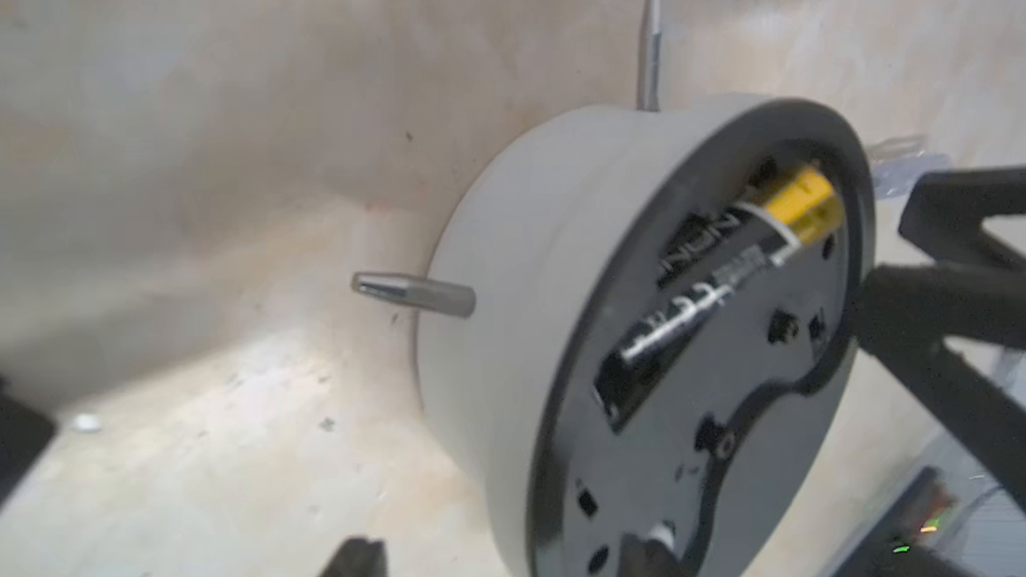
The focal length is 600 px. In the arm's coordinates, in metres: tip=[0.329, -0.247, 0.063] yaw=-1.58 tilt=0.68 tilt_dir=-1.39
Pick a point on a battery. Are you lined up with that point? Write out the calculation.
Battery: at (693, 307)
Where the gripper would land if it went straight down: (347, 397)
Error right in the picture ≈ 0.042 m
Error up in the picture ≈ 0.029 m
Picture right, in the arm's axes = (cos(yaw), sin(yaw)) = (cos(-1.58), sin(-1.58)) = (-0.009, -1.000)
Picture up, in the arm's axes = (-sin(yaw), cos(yaw)) = (1.000, -0.009)
Move = error right × picture right + error up × picture up = 0.042 × (-0.009, -1.000) + 0.029 × (1.000, -0.009) = (0.029, -0.042) m
Target = tip + move = (0.329, -0.247) + (0.029, -0.042) = (0.358, -0.289) m
Length of the move = √(0.029² + (-0.042)²) = 0.051 m
Lined up (within 0.02 m)? 0.051 ≥ 0.02, so no
